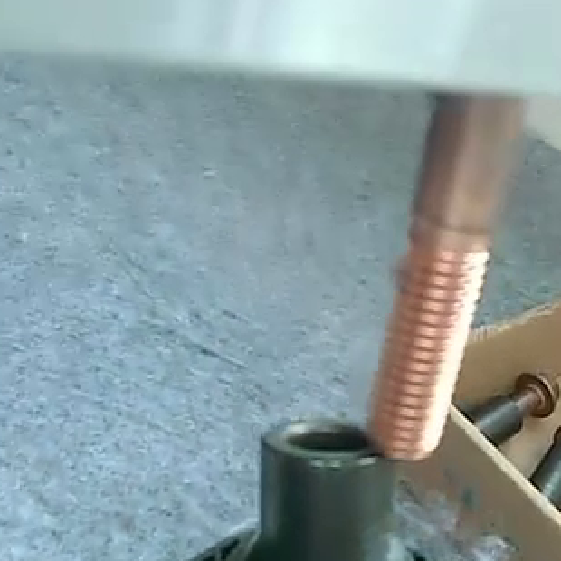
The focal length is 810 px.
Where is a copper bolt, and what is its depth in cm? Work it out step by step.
Position in the image: (471, 138)
Opposite edges: (401, 265), (482, 285)
Size in pixels = √((482 − 401)² + (285 − 265)²) = 83 px
Actual size ≈ 1.0 cm
Depth = focal length × actual size ÷ size in pixels = 810 × 1.0 ÷ 83 = 9.8 cm
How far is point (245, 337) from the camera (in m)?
0.36
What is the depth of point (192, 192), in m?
0.44
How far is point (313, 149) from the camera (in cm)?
49.0
